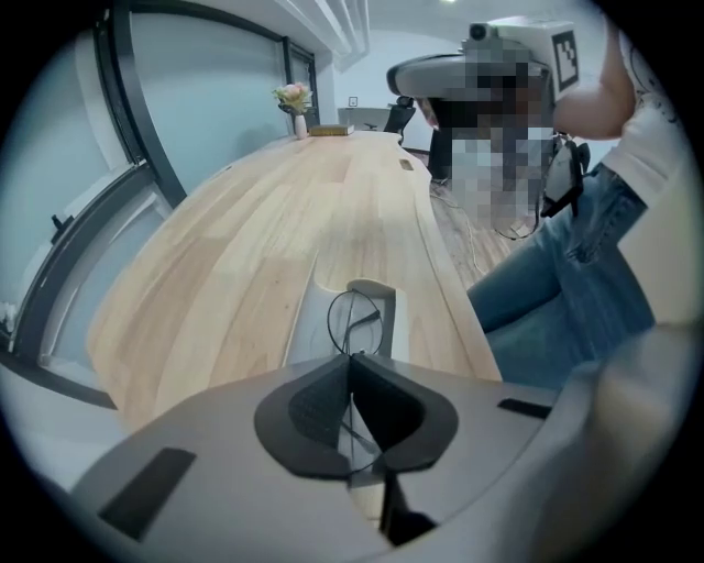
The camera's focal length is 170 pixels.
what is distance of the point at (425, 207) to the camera 27.8 cm
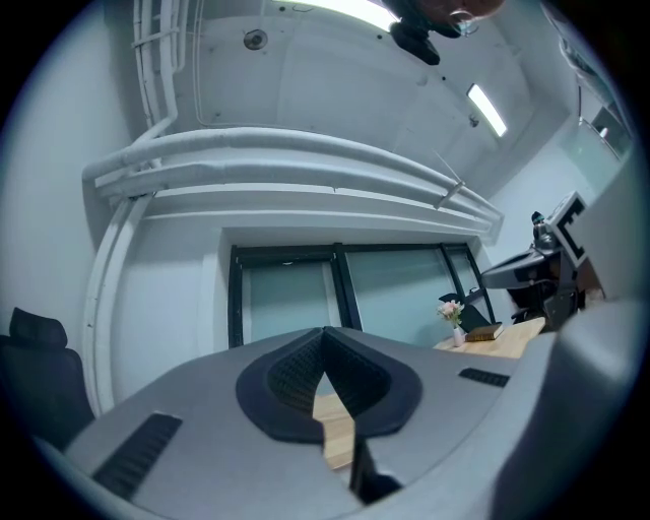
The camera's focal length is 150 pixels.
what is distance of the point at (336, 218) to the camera 119.7 cm
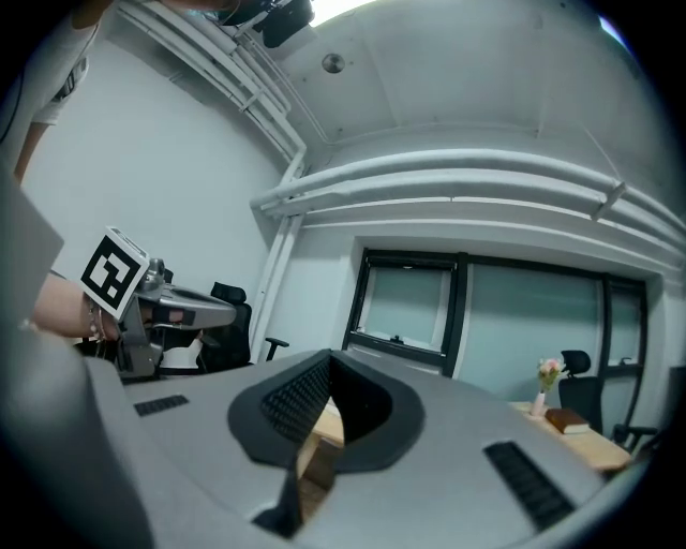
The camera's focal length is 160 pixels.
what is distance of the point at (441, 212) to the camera 110.1 cm
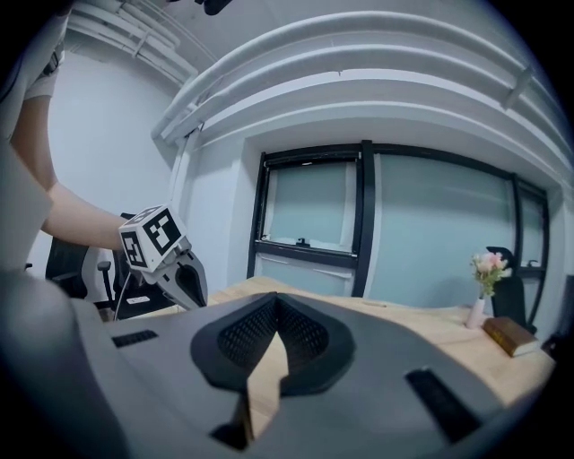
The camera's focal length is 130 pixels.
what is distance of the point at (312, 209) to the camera 106.7 cm
